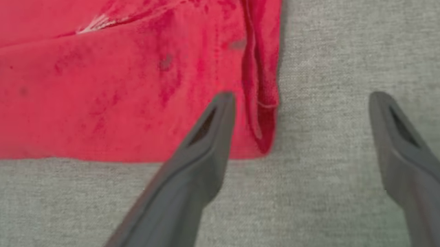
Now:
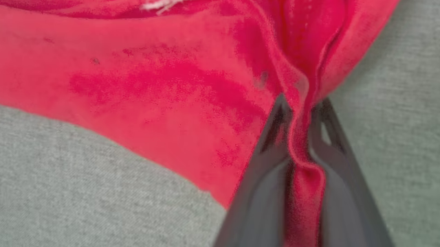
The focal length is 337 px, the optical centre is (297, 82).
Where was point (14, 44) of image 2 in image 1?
out of view
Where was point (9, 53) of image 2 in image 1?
out of view
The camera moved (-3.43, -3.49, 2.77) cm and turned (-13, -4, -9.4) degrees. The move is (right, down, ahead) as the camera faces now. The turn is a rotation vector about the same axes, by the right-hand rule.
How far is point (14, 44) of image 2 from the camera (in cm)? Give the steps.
Same point in image 1: out of view, so can't triangulate
Estimated depth ≈ 14.9 cm
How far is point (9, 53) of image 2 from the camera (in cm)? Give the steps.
Same point in image 1: out of view, so can't triangulate
Estimated depth ≈ 15.1 cm
